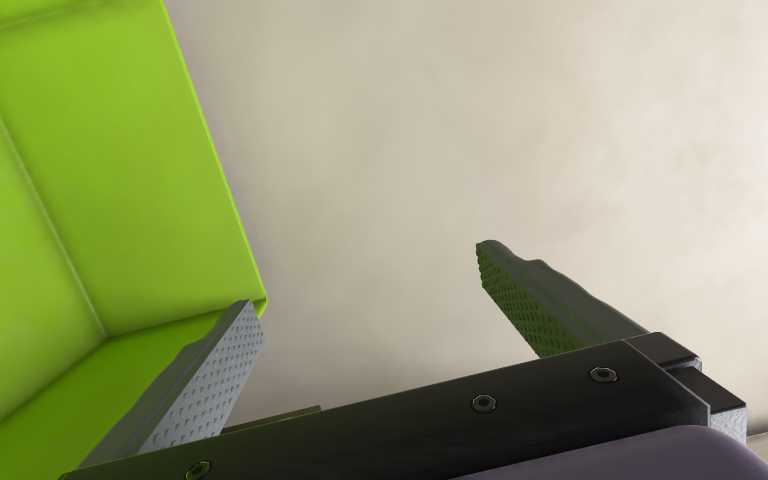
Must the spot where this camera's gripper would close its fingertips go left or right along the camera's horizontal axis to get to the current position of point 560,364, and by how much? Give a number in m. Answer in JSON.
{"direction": "right", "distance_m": 0.040}

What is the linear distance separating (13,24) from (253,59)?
1.224 feet

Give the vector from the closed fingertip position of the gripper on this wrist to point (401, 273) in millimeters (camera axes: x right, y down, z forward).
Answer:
(47, 48, 651)

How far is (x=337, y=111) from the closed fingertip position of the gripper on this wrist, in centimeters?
63.0

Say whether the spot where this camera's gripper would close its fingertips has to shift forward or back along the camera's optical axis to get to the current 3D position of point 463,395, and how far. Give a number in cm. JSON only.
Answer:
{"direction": "back", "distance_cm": 11.7}

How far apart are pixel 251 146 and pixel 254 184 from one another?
76mm

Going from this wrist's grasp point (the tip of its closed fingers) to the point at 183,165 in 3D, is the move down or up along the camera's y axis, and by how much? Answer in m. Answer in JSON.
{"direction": "up", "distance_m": 0.162}

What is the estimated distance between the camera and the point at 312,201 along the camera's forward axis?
784 mm

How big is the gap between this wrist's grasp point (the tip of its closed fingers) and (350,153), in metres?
0.617

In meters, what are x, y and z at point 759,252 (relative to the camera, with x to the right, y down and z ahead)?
(0.866, 0.029, 0.867)

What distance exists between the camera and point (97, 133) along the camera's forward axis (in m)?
0.666

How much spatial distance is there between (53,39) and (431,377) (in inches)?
38.63

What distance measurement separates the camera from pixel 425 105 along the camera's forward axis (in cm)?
74.8

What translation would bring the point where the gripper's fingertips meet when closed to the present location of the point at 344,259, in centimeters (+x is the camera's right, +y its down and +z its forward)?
(-7.9, 1.7, 63.6)

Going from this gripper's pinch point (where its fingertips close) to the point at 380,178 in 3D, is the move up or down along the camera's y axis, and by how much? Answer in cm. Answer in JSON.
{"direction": "up", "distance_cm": 15.3}

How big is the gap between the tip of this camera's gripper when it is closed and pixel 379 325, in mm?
702

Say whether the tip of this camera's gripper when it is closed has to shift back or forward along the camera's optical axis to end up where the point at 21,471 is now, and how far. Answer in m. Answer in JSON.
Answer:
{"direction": "forward", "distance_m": 0.232}

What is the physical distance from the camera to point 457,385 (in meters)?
0.070

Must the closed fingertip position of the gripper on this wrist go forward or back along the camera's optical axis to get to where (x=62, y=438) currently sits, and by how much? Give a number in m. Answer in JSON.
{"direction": "forward", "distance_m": 0.275}

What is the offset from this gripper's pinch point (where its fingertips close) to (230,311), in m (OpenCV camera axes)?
(-0.061, 0.006, -0.016)
